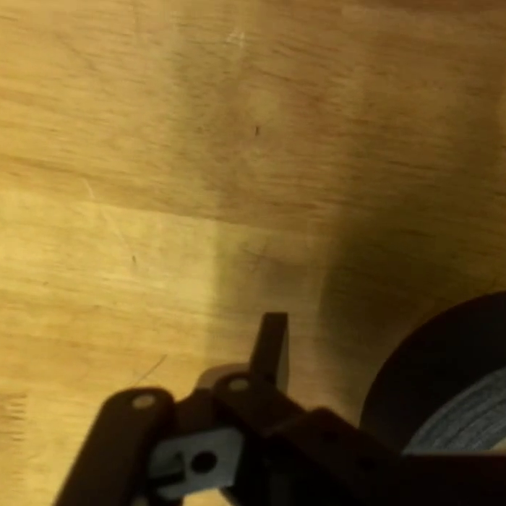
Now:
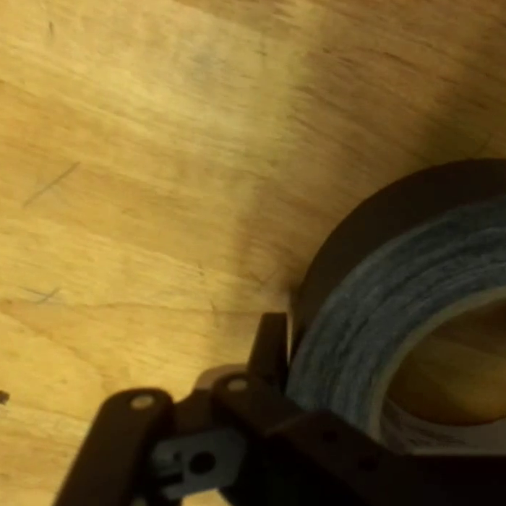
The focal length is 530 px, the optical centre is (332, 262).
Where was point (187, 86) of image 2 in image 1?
[248, 282]
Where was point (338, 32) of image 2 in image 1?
[363, 222]
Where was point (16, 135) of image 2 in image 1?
[114, 343]
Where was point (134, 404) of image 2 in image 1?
on the gripper
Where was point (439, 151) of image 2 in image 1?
[458, 293]
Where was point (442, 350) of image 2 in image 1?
hidden
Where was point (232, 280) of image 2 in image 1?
hidden
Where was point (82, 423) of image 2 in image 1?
out of view
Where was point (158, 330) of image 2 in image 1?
hidden
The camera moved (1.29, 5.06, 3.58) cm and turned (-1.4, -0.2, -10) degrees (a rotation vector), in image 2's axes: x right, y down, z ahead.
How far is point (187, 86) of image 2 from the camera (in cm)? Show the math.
Match in image 1: (248, 282)
Lens distortion: small
With the camera's turn undone = (248, 282) rotated by (1.4, 0.2, 10) degrees = (249, 254)
Parallax in y = 254 − 86 = 168 px
Pixels from centre = 254 − 262 = -8 px
Depth = (focal length × move down − pixels from centre × move ahead) / parallax = (530 × 5.06 − (-8) × 3.58) / 168 = (2681.8 − (-28.64)) / 168 = 2710.44 / 168 = 16.1 cm
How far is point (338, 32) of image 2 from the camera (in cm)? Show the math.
Match in image 1: (363, 222)
Lens distortion: small
With the camera's turn undone = (363, 222) rotated by (1.4, 0.2, 10) degrees = (373, 215)
Parallax in y = 215 − 32 = 183 px
Pixels from centre = 215 − 262 = -47 px
Depth = (focal length × move down − pixels from centre × move ahead) / parallax = (530 × 5.06 − (-47) × 3.58) / 183 = (2681.8 − (-168.26)) / 183 = 2850.06 / 183 = 15.6 cm
